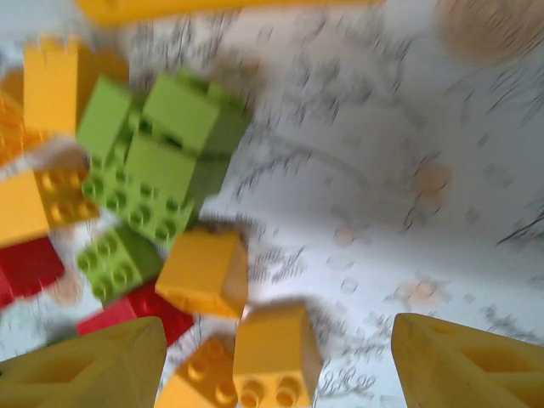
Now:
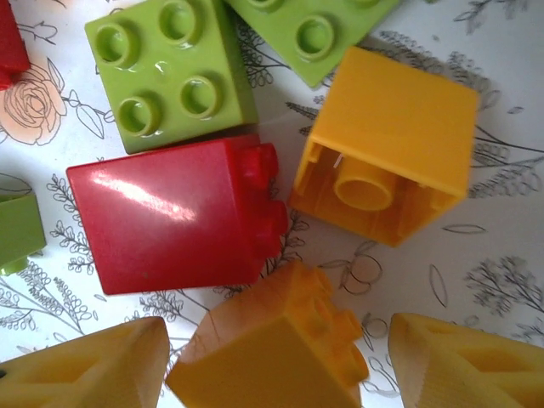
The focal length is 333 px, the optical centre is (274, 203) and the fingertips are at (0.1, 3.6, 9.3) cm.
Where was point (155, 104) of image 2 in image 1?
[106, 283]
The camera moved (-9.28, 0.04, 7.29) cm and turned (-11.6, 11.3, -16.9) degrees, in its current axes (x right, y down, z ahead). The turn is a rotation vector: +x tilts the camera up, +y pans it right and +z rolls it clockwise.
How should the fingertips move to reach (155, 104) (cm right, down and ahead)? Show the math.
Match in image 1: (106, 283)
Lens distortion: small
Without the rotation = (106, 283) rotated by (11.6, -11.3, 16.9) degrees = (8, 152)
Shift in x = 8 - 155 = -147 px
Pixels from centre = 8 - 274 = -266 px
Depth = (focal length * move right - pixels from centre * move ahead) / shift = (333 * (-9.28) - (-266) * 7.29) / (-147) = (-3090.24 - (-1939.14)) / (-147) = -1151.1 / (-147) = 7.8 cm
Right of the camera = (x - centre x) * depth / focal length = (155 - 274) * 7.8 / 333 = -2.8 cm
Down from the camera = (y - centre y) * depth / focal length = (104 - 203) * 7.8 / 333 = -2.3 cm
Offset = (right, down, depth) - fingertips = (-2.8, -2.3, 7.8) - (0.1, 3.6, 9.3) = (-2.9, -5.9, -1.5) cm
Between the fingers? no
